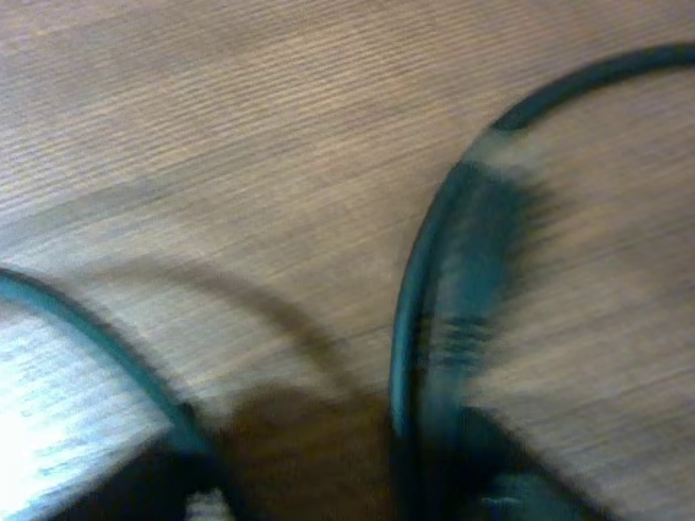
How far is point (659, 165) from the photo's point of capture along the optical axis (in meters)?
0.11

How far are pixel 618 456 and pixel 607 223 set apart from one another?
51 millimetres

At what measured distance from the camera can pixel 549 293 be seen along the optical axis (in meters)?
0.11

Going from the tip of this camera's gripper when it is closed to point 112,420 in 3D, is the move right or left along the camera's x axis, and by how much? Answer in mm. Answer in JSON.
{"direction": "left", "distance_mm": 48}

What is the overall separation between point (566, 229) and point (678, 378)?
0.129 feet

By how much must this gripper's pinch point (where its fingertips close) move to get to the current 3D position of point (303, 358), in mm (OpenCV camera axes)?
(-8, -13, 7)

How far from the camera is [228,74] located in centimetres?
11.9

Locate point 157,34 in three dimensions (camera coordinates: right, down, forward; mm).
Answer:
(-50, -60, 122)

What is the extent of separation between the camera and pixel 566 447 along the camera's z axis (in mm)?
98

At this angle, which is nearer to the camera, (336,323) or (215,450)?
(215,450)

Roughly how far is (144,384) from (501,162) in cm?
9.6

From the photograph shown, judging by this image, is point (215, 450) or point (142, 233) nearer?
point (215, 450)

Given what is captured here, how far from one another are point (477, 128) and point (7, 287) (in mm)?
117

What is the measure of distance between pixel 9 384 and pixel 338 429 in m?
0.07

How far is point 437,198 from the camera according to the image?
111 mm

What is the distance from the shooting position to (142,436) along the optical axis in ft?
0.32

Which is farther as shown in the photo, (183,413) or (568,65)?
(568,65)

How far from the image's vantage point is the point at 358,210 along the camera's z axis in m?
0.11

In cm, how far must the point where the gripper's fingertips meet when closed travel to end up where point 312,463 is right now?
0.9

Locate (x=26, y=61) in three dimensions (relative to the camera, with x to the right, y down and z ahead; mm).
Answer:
(-84, -52, 120)

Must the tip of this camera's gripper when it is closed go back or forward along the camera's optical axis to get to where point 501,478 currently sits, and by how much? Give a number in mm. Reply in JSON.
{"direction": "back", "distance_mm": 30}

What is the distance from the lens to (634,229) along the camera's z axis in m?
0.11

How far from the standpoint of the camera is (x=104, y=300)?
0.10 meters

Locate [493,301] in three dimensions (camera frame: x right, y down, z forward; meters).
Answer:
(0.032, 0.009, 0.106)

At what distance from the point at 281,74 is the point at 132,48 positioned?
40 mm
